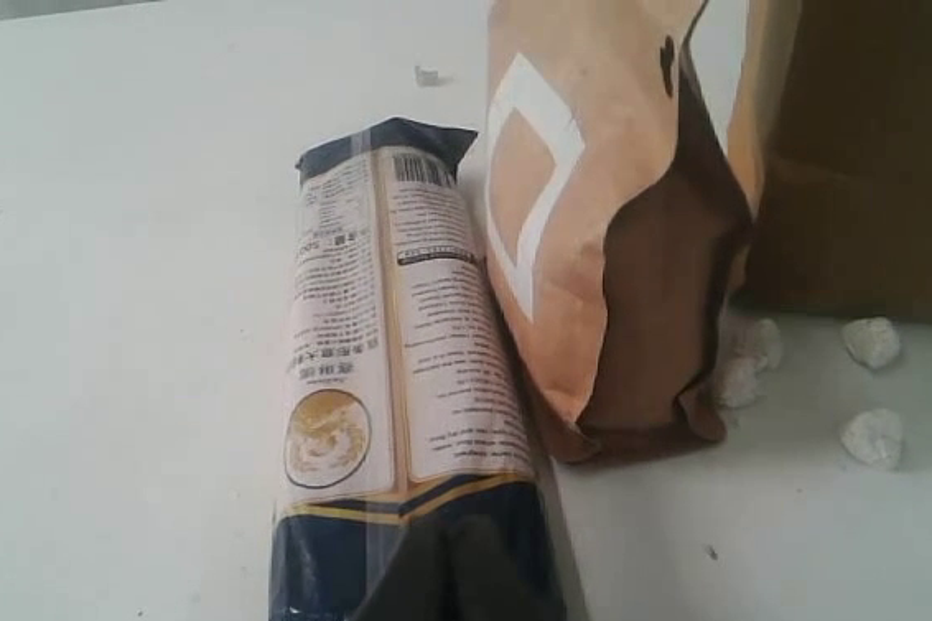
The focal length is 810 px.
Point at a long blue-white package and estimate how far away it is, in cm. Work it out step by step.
Position in the image: (402, 412)
Opposite edges: (283, 416), (527, 444)
Span in the image = sqrt((527 - 283)^2 + (444 - 416)^2) = 246 px
Physical span: about 8.7 cm
Distance from the camera = focal length * physical span / span in the image = 810 * 8.7 / 246 = 28.6 cm
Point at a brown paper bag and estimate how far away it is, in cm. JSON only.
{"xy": [619, 218], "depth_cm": 21.2}
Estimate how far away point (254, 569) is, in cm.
27.4
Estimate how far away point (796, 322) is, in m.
0.314
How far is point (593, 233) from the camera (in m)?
0.219
